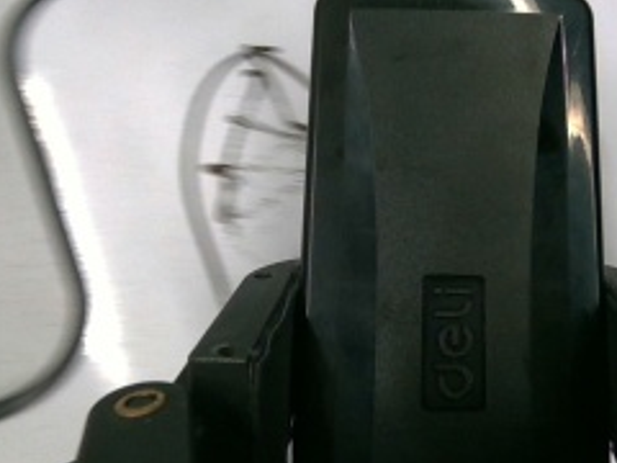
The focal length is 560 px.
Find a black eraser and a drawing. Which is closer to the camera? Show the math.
Black eraser: pixel (451, 271), depth ≈ 7.8 cm
Drawing: pixel (242, 145), depth ≈ 12.0 cm
Comparison: 7.8 < 12.0
Closer: black eraser
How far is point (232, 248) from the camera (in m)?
0.117
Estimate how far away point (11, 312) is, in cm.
11.3
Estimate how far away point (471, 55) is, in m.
0.083
